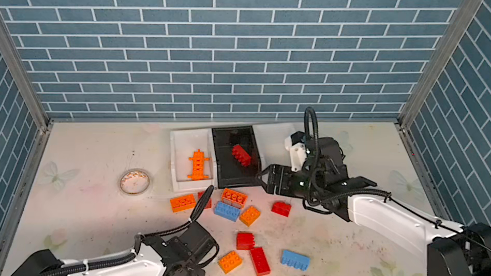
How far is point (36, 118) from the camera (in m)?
1.234
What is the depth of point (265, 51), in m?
1.074
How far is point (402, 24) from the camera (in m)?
1.013
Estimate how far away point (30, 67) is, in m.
1.116
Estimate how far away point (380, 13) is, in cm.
98.4
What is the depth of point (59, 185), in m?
1.077
